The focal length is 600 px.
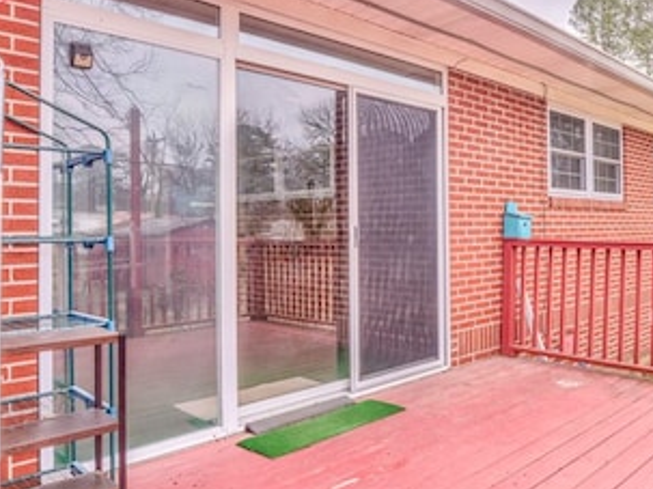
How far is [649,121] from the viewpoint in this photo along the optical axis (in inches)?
276

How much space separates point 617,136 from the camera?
6.70 meters

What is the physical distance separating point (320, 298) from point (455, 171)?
4.98ft

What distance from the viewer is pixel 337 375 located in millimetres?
3907

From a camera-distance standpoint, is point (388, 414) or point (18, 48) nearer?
point (18, 48)

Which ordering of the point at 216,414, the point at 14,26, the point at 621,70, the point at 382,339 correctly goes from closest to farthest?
the point at 14,26 < the point at 216,414 < the point at 382,339 < the point at 621,70

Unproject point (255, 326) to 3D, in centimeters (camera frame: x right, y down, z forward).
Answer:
(-35, 44, 349)

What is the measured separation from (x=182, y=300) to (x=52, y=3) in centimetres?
143

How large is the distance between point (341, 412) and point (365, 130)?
5.72 feet

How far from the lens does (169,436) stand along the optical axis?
3.23 metres

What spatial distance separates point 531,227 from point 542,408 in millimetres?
2011

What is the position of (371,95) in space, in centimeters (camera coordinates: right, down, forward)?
(32, -98, 392)

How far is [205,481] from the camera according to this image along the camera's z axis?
2869mm

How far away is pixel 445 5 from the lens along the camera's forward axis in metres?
3.36

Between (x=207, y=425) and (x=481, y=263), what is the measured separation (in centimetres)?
243

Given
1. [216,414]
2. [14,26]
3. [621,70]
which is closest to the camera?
[14,26]

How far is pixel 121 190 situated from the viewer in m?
3.05

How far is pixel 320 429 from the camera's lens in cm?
337

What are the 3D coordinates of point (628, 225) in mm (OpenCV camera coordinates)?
(3732, -232, 6861)

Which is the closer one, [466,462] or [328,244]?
[466,462]

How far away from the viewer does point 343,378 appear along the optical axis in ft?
12.9

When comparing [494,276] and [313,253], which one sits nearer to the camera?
[313,253]

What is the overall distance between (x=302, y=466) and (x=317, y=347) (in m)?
0.97
